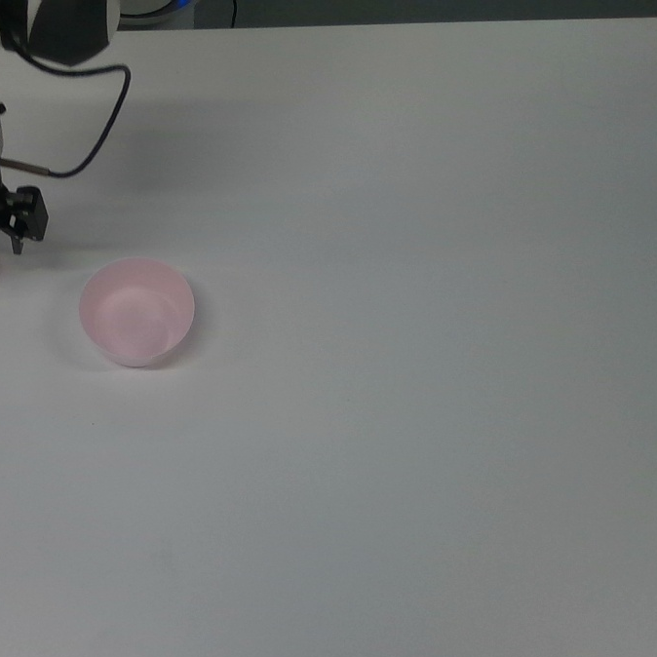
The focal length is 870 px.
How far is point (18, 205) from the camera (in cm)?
81.6
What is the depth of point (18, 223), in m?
0.857
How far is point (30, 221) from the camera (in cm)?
82.5
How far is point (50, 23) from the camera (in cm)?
65.5
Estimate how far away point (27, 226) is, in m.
0.837
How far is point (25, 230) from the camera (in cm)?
85.5
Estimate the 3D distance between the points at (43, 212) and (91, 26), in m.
0.228
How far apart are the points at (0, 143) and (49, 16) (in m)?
0.123
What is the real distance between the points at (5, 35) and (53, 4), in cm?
4.8
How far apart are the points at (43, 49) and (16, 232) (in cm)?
22.0
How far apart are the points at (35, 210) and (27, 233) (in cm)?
3.6
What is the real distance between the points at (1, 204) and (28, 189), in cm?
2.9
